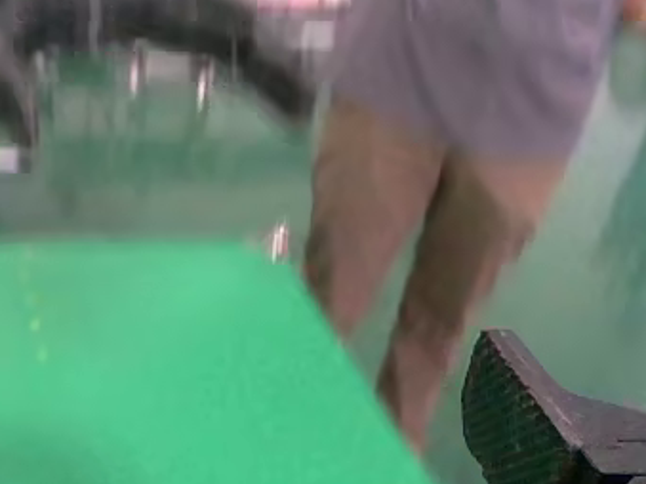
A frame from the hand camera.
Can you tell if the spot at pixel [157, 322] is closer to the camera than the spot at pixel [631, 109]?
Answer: Yes.
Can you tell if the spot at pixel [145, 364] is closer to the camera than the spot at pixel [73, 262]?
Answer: Yes.
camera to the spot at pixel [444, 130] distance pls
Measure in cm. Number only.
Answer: 121.7
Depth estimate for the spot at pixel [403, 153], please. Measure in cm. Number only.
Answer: 123.3
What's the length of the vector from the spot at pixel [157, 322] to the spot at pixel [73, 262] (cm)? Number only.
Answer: 20.0
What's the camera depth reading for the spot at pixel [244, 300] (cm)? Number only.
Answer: 111.2
